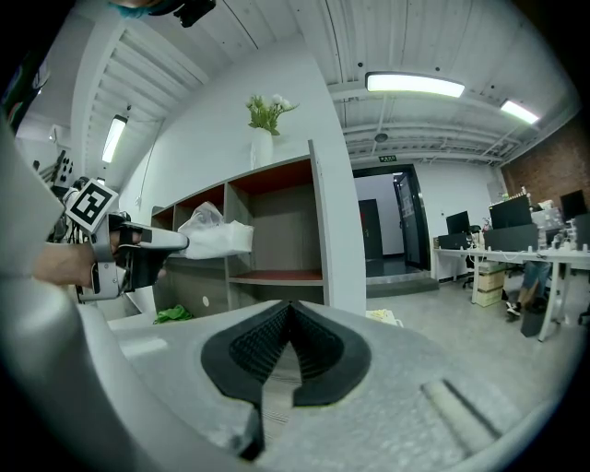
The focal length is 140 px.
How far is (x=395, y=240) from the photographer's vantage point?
3330mm

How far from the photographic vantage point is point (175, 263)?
0.628 m

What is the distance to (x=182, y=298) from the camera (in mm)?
611

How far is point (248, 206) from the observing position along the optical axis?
1.488 feet

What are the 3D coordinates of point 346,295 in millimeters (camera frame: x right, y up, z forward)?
(149, -173, 362)

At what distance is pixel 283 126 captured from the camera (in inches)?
18.41

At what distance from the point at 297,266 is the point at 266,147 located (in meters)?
0.372

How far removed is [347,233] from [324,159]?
24.3 cm

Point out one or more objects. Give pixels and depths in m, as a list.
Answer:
- pack (217,237): 0.210 m

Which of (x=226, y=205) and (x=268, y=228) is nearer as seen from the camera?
(x=226, y=205)

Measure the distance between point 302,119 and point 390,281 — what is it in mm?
2945

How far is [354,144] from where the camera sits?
2.222 m

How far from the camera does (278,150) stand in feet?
1.534

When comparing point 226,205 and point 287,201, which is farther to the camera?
point 287,201

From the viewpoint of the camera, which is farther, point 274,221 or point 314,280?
point 274,221

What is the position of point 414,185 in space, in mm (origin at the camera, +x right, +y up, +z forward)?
(2683, 1084, 2434)

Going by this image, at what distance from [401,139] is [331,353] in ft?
11.007

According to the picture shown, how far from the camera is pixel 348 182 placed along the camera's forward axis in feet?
1.248
